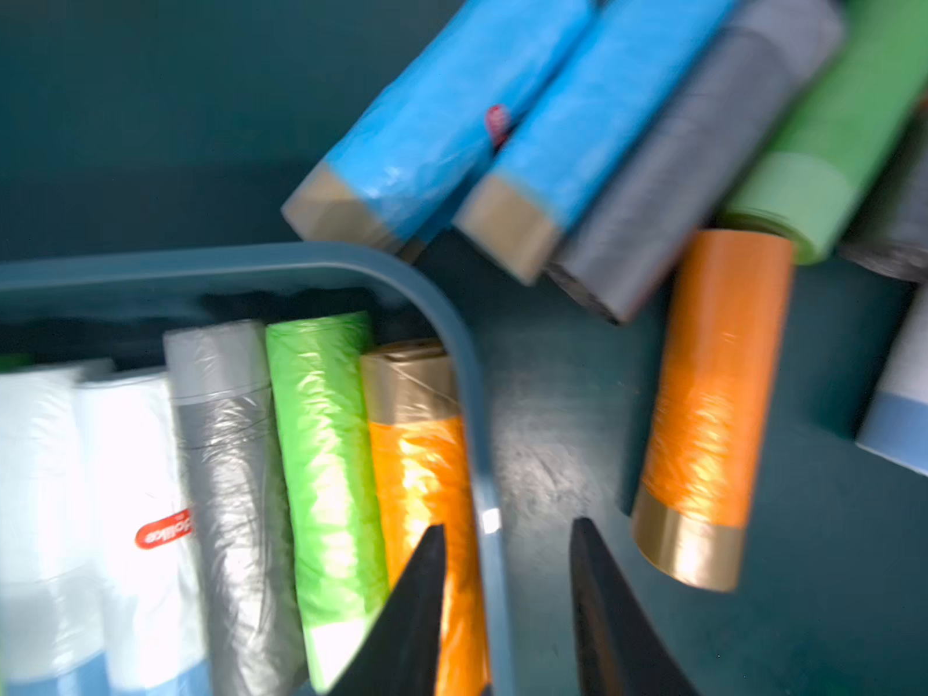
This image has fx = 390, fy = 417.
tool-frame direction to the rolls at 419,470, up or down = Down.
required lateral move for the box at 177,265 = Left.
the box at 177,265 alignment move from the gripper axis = Left by 0.11 meters and up by 0.05 meters.
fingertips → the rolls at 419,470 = 0.08 meters.
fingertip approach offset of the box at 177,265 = 0.06 meters.
